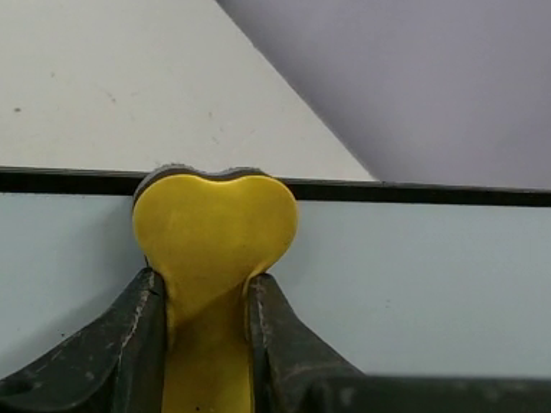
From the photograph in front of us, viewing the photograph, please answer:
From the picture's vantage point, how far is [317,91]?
0.867 metres

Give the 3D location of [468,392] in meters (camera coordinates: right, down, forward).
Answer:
(0.012, 0.011, 0.034)

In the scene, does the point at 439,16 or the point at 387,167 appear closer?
the point at 439,16

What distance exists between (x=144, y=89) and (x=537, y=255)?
570 mm

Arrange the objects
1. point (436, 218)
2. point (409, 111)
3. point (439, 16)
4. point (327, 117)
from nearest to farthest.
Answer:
point (436, 218)
point (439, 16)
point (409, 111)
point (327, 117)

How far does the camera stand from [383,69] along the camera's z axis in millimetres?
786

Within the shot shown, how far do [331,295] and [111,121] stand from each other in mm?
518

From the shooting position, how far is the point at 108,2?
2.487ft

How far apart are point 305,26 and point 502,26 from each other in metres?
0.281

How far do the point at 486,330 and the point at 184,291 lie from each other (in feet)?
0.400

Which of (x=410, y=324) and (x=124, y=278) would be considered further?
(x=410, y=324)

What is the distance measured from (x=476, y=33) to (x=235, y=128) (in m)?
0.311

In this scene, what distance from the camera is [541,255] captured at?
0.678 ft

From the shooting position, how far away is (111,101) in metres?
0.653

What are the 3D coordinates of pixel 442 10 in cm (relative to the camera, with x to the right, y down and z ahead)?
(20.3, -23.9, 71.1)

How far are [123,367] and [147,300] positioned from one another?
3.4 cm

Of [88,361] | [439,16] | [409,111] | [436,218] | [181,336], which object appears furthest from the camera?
[409,111]

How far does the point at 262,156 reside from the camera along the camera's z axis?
71.6 cm

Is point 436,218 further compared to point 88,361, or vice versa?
point 436,218

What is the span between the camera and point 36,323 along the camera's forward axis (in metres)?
0.140

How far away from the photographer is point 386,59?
779mm

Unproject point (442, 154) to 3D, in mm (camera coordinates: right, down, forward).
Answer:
(220, -68, 769)

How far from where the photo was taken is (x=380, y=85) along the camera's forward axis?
0.795 metres
